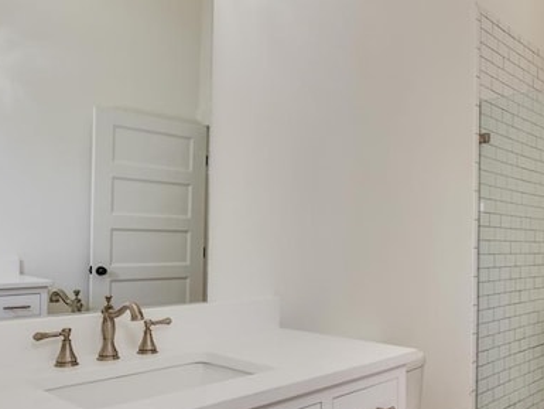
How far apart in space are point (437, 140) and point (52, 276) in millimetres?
1717

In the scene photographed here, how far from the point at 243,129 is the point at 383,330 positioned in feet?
3.16

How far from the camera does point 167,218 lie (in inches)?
62.3

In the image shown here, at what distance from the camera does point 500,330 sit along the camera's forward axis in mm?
2769

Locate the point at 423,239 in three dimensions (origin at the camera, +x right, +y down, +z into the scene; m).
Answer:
(0.65, 0.15, 2.33)

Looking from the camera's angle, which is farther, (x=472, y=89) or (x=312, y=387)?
(x=472, y=89)

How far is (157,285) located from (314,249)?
1.93 ft

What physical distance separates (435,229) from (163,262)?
1.33 metres

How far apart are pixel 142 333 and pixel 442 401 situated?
5.05ft

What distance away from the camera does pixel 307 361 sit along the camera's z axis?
1258mm

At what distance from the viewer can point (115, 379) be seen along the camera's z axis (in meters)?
1.27

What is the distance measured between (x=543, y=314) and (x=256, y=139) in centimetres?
230

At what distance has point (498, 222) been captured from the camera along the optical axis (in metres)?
2.78

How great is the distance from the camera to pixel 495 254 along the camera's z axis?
274 cm

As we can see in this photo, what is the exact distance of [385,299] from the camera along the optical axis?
6.98ft

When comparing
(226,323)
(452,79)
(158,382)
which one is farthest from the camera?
(452,79)

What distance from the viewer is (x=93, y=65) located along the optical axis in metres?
1.49

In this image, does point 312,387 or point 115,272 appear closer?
point 312,387

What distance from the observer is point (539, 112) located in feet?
10.3

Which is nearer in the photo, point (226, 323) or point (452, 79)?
point (226, 323)

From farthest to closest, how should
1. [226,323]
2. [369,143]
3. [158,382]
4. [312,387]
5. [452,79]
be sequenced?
[452,79]
[369,143]
[226,323]
[158,382]
[312,387]

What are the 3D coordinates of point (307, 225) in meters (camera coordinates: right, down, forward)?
(0.12, 0.07, 1.88)

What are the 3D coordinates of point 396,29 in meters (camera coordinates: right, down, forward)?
(0.51, -0.71, 2.26)
